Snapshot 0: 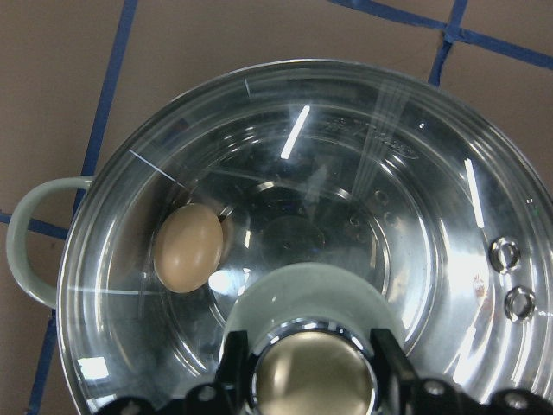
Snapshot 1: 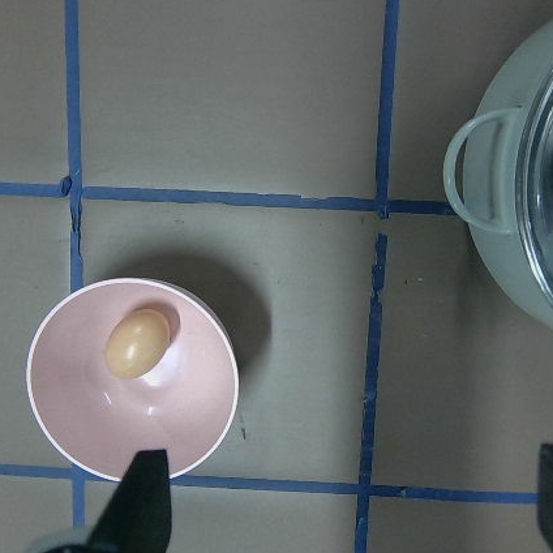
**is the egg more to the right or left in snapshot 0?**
Left.

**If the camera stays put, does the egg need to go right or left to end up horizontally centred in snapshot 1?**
Right.

